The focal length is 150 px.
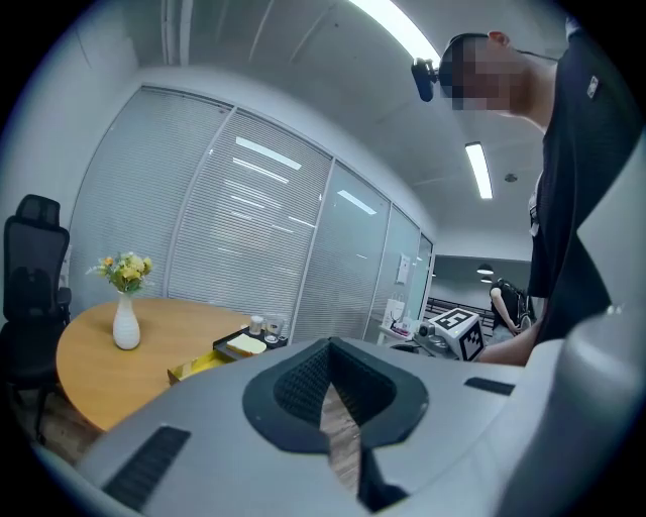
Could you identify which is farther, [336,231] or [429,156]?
[429,156]

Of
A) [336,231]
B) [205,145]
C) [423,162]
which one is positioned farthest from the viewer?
[423,162]

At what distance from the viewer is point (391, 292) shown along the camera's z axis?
216.2 cm

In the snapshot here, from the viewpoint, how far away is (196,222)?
89.9 centimetres

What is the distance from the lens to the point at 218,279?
101.1cm

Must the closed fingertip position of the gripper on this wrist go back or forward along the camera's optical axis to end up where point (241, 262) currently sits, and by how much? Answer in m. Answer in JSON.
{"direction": "forward", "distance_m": 0.991}

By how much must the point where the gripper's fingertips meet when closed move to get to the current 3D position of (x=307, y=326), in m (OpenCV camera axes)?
(-0.191, 0.624, 1.335)

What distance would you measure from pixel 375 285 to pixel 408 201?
5.134 ft

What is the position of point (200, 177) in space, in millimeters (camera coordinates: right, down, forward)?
(-947, -623, 872)

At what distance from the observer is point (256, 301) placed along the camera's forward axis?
117.4 cm

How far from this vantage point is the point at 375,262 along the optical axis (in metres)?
1.921

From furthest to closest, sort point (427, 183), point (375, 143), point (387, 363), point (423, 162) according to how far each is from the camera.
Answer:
point (427, 183) > point (423, 162) > point (375, 143) > point (387, 363)

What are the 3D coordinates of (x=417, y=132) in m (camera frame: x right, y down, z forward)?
(1.324, -1.832, 1.611)

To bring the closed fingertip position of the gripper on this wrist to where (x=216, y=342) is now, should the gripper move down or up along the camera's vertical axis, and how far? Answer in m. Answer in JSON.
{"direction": "down", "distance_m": 0.253}

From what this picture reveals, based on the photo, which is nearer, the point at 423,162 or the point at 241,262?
the point at 241,262

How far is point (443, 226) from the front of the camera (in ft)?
9.520

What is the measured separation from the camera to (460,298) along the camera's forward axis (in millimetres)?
3082

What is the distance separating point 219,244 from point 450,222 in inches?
159.06

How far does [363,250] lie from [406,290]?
4.275 ft

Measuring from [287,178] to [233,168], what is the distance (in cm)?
46.3

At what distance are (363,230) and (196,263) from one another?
1687 millimetres

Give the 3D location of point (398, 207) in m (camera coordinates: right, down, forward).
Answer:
(1.110, -0.796, 2.128)

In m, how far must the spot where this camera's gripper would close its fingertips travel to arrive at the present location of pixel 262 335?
0.642

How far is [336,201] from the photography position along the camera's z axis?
1.539m

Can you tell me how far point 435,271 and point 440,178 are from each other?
269.9cm

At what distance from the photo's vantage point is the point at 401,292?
7.634 ft

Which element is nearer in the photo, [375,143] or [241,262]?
[241,262]
